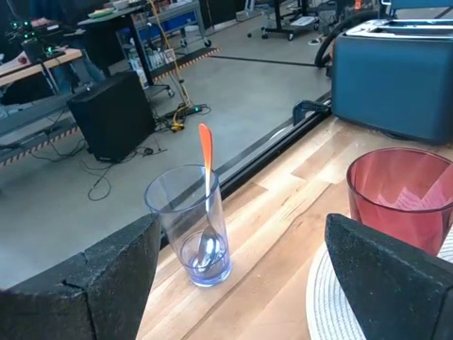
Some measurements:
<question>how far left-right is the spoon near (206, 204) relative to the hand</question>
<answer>22 millimeters left</answer>
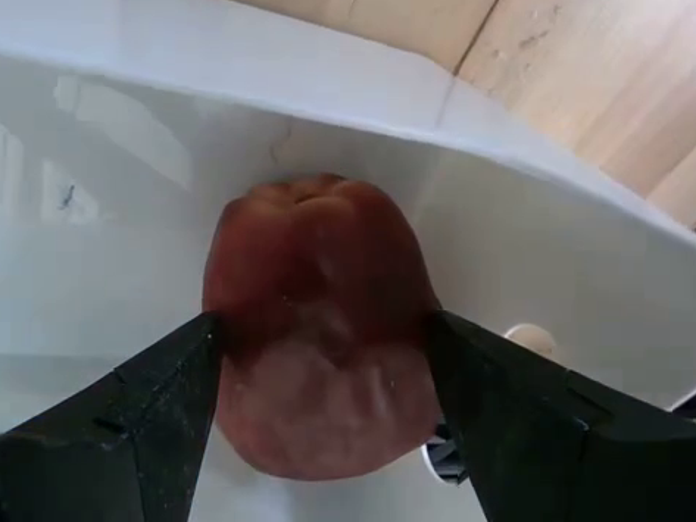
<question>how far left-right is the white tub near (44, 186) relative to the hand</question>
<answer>70 millimeters left</answer>
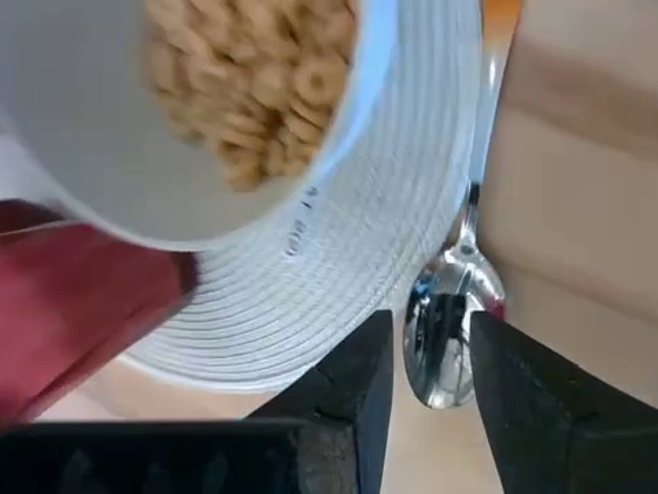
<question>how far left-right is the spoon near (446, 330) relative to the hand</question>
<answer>11 millimeters right</answer>
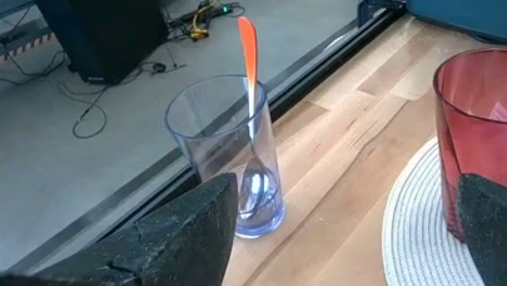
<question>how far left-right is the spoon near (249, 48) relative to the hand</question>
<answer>62 millimeters left</answer>
